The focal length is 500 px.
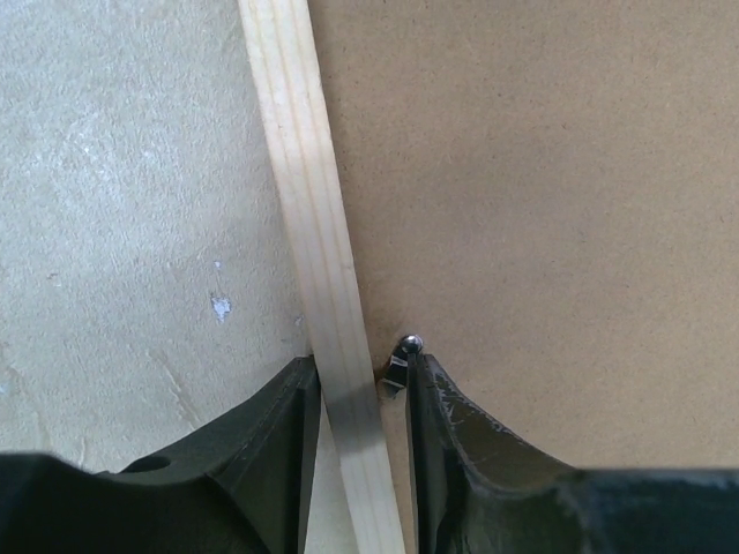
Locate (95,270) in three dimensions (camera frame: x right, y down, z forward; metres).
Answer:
(-0.073, -0.002, 0.136)

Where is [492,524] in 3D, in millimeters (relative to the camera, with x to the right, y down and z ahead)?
(11, 22, 43)

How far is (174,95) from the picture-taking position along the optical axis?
0.124 metres

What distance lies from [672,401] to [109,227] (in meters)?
0.193

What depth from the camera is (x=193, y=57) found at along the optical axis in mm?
122

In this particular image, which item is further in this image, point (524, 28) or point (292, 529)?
point (524, 28)

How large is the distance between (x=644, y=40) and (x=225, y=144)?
115 millimetres

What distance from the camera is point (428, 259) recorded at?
0.139 meters

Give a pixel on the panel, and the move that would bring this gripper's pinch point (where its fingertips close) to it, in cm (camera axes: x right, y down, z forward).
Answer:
[610, 173], offset (7.0, -5.6, -1.0)

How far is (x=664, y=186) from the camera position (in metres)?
0.143

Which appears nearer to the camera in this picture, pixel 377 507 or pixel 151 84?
pixel 151 84

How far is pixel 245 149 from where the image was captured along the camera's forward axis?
5.15 inches

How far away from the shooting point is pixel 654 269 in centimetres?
15.3

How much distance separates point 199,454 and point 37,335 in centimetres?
9.1

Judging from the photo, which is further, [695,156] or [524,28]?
[695,156]

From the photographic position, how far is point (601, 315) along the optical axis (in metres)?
0.155

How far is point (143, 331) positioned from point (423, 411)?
88mm

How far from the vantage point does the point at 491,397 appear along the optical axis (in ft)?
0.528
